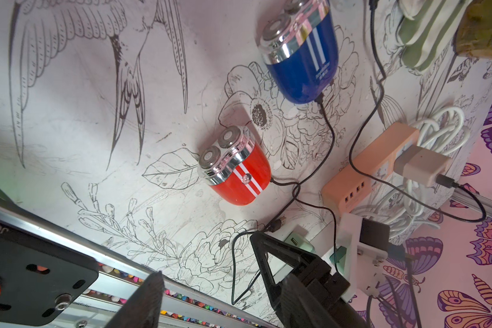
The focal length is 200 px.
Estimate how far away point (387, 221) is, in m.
0.430
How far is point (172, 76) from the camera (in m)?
0.144
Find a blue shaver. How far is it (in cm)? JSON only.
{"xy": [298, 41], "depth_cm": 13.7}
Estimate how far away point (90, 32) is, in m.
0.116
